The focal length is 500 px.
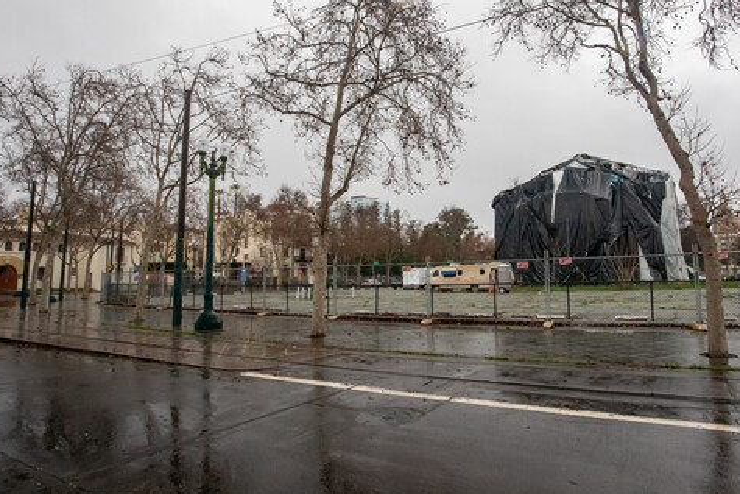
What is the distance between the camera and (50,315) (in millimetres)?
23397

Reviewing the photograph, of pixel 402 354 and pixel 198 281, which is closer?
pixel 402 354

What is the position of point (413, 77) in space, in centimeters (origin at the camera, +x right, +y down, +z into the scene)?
(125, -479, 1379)

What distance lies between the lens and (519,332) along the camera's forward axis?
1328 centimetres

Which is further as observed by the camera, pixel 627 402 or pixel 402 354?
pixel 402 354

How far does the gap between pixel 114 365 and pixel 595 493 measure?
905 cm

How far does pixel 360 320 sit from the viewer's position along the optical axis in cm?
1823

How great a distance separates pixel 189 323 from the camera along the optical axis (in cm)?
1860

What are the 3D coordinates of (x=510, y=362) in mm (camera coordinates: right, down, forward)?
(2566, 2091, 8964)

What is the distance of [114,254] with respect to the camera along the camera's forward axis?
2947 inches

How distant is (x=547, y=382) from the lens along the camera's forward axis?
282 inches

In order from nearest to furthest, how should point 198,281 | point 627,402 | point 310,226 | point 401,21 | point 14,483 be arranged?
1. point 14,483
2. point 627,402
3. point 401,21
4. point 198,281
5. point 310,226

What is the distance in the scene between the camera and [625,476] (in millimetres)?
3779

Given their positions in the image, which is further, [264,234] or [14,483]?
[264,234]

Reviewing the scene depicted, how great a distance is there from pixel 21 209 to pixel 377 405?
5208 cm

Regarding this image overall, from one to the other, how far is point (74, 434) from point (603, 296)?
979 inches

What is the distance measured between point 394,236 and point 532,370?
6926 centimetres

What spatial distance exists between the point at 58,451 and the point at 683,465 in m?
5.47

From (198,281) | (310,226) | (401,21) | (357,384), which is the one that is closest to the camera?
(357,384)

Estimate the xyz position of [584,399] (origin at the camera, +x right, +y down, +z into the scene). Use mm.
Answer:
(2723, 1925, 6164)

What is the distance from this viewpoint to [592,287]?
3233 cm

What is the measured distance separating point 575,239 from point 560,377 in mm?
40539

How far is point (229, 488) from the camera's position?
12.8 ft
